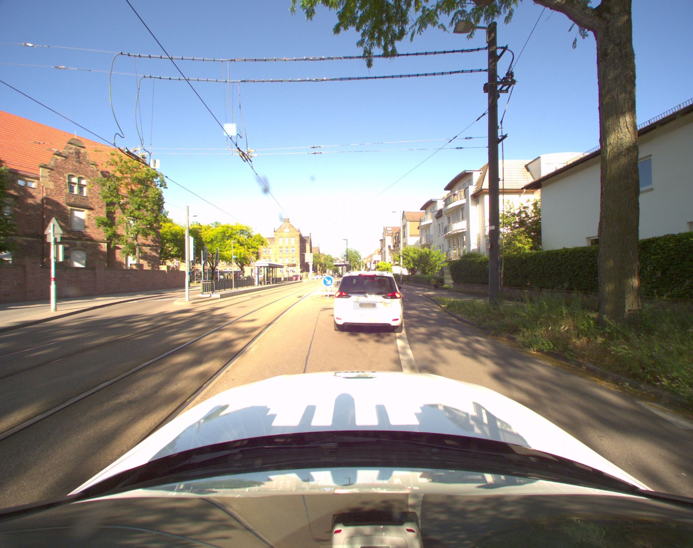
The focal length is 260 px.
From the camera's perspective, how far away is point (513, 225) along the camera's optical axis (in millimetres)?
19026

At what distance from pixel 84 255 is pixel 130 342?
121 feet

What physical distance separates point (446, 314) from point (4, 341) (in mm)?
12903

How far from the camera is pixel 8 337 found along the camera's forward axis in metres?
7.17

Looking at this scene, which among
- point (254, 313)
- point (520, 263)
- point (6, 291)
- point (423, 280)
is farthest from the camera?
point (423, 280)

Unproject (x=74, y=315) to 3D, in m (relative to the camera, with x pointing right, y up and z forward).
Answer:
(-11.72, -1.81, 10.96)

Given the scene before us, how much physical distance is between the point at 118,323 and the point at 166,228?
5690cm

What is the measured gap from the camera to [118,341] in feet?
21.4

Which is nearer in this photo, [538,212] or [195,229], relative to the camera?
[538,212]

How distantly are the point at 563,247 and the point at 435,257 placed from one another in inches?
782

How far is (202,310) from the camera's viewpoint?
11995 mm

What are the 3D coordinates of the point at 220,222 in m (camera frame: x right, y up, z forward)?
(-29.63, 11.15, 58.74)

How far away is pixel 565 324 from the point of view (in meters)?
5.25

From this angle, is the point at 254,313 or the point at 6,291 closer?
the point at 254,313

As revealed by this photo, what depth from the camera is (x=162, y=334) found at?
706 cm

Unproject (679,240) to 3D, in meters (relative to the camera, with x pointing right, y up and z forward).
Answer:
(7.90, 0.77, 6.24)

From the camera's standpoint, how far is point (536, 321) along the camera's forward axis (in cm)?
536

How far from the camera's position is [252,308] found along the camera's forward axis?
40.3 ft

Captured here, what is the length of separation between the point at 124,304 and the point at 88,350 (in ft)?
39.4

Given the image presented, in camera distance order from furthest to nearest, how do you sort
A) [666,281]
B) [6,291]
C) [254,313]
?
[6,291] > [254,313] > [666,281]

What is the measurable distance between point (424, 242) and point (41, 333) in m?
37.5

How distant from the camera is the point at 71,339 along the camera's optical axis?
22.2 feet
